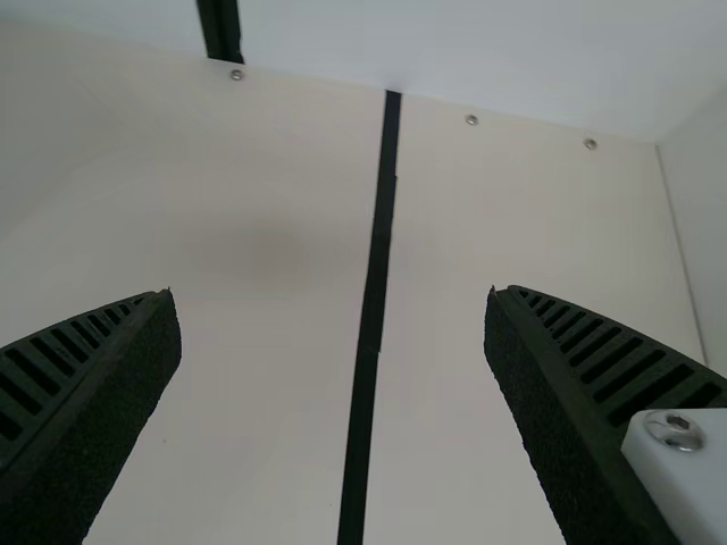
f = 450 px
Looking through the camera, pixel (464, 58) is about 17.6 inches away.
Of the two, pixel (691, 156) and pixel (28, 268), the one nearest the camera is pixel (28, 268).
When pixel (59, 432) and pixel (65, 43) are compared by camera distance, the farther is pixel (65, 43).
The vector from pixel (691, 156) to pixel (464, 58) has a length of 10.2 inches.
